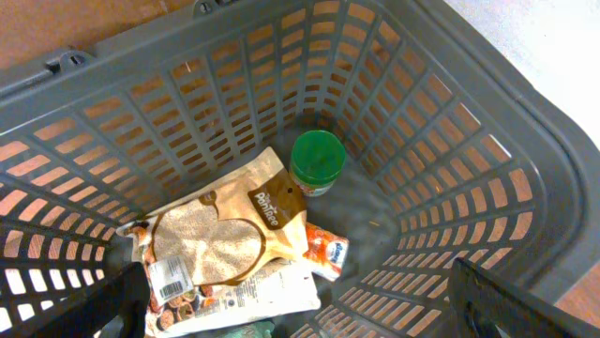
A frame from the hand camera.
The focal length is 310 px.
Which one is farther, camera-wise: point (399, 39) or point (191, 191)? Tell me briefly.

My answer is point (191, 191).

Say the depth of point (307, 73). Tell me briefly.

About 36.7 cm from the camera.

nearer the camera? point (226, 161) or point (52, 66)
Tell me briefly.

Point (52, 66) is closer.

